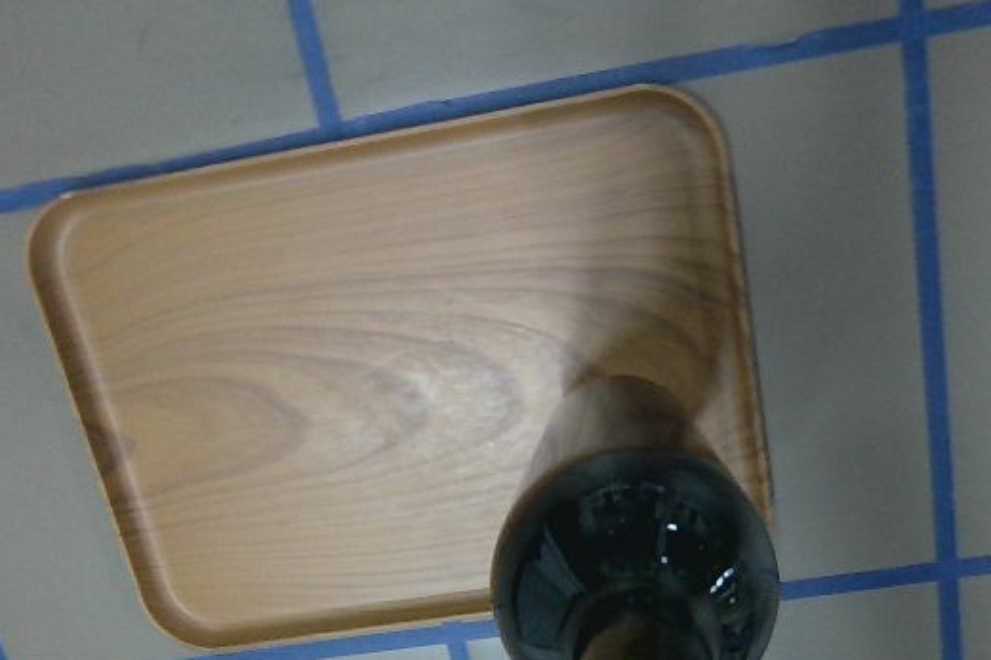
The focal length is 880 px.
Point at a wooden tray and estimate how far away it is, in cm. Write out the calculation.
Location: (323, 346)
Edges: (87, 438), (746, 314)
Apparent size = √((746 - 87)² + (438 - 314)²) = 671 px
Real size ≈ 31.3 cm
Depth = focal length · real size / apparent size = 880 · 31.3 / 671 = 41.0 cm
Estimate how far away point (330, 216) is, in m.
0.384
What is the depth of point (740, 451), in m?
0.406
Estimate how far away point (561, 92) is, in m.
0.367
